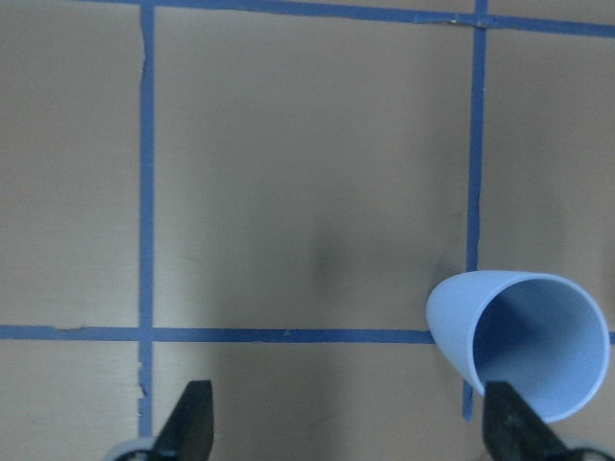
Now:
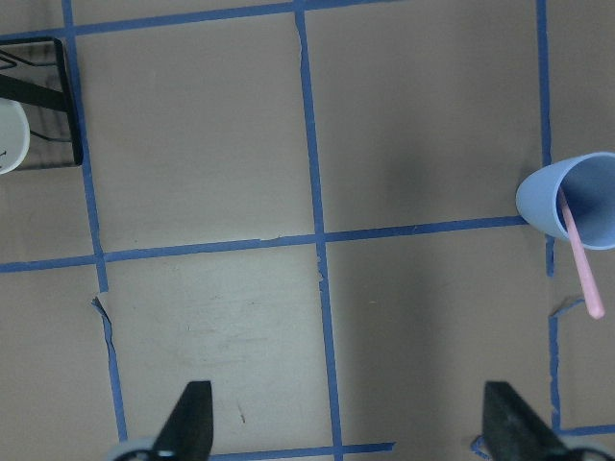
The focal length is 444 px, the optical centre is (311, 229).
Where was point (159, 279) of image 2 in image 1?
out of view
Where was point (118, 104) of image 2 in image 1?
out of view
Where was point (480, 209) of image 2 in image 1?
[378, 316]
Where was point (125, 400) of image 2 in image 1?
out of view
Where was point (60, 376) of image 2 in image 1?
out of view
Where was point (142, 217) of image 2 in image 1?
out of view
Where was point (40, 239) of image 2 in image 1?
out of view
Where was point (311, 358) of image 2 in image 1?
out of view
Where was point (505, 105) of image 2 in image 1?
[424, 178]
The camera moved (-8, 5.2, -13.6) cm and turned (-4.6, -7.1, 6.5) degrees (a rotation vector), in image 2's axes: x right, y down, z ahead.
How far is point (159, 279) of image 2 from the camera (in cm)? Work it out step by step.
Match in image 1: out of view, so can't triangulate
Depth ≈ 48.2 cm
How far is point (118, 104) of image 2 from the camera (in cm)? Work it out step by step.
Match in image 1: out of view, so can't triangulate
Depth ≈ 46.5 cm
